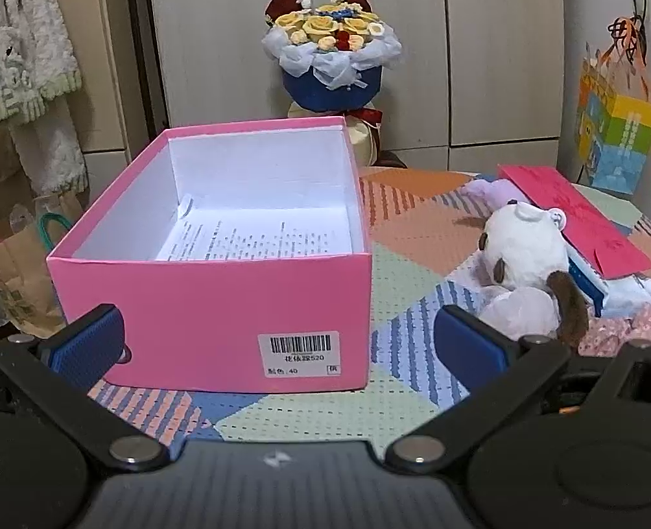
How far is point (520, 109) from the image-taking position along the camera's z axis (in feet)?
3.88

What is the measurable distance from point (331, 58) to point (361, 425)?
697 millimetres

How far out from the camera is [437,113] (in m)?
1.17

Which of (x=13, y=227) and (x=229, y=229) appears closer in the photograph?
(x=229, y=229)

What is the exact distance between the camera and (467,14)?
1044 mm

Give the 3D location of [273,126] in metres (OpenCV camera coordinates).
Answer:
(-0.056, -0.151, 0.515)

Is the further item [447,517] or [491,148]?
[491,148]

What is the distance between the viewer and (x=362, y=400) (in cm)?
32.6

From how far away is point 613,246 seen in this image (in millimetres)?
394

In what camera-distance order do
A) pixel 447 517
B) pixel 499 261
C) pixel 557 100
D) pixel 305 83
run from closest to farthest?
1. pixel 447 517
2. pixel 499 261
3. pixel 305 83
4. pixel 557 100

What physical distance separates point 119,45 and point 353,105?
72.2 cm

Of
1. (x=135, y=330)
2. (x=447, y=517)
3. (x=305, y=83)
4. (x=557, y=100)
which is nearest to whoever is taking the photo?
(x=447, y=517)

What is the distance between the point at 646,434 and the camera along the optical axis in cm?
6.0

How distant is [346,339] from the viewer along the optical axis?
0.30 metres

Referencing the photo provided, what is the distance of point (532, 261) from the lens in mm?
365

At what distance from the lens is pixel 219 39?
1.03m

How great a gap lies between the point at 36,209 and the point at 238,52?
0.66 meters

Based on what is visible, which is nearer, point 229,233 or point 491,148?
point 229,233

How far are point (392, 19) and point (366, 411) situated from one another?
1.00 m

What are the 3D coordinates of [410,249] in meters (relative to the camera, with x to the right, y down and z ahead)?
(0.087, -0.015, 0.493)

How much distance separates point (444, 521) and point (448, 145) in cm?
125.6

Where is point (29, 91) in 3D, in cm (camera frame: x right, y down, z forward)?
(-72.0, -40.7, 96.7)

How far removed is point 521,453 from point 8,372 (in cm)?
8.5
